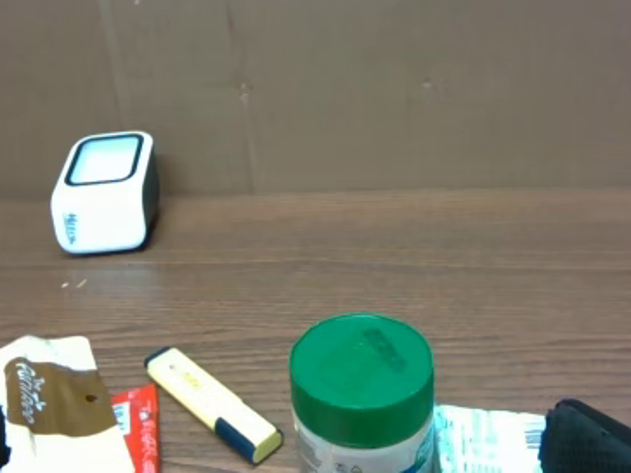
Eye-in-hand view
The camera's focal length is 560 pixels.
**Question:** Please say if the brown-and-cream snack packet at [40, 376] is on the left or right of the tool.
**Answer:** Left, that's it.

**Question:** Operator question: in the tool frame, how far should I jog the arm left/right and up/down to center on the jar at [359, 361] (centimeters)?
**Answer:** You'd move 3.7 centimeters to the right and 9.1 centimeters down.

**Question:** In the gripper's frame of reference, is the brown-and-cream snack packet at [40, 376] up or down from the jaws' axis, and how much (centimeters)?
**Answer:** The gripper should go 16.6 centimeters down.

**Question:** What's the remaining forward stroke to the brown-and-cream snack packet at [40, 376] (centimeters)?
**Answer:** That'd be 20.7 centimeters.

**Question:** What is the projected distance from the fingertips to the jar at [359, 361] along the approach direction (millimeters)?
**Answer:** I'd say 131 millimeters.

